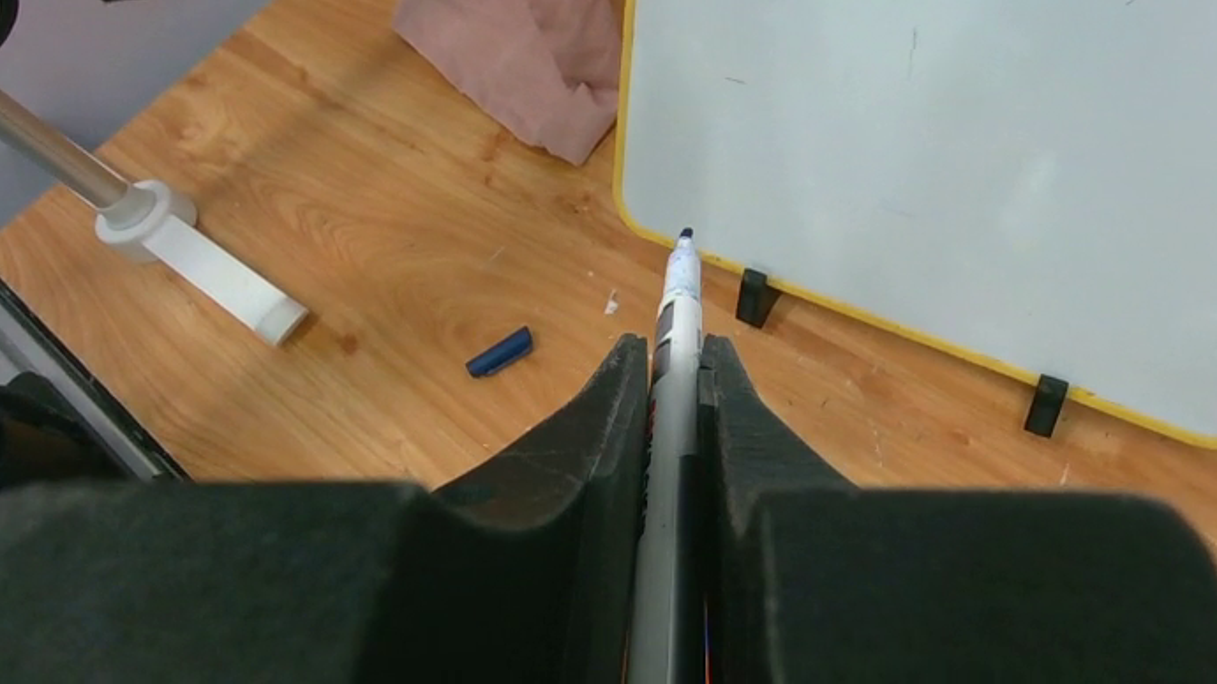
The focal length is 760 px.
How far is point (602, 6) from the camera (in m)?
0.494
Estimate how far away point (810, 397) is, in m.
0.411
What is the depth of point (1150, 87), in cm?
30.0
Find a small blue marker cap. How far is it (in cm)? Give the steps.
Position in the image: (515, 344)
Edges: (470, 375), (531, 336)
Size in pixels = √((531 − 470)² + (375 − 336)²) = 72 px
True size ≈ 4.2 cm
Depth = focal length × true size / size in pixels = 760 × 4.2 / 72 = 44.3 cm
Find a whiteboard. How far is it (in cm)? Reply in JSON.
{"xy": [1041, 85], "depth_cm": 32.0}
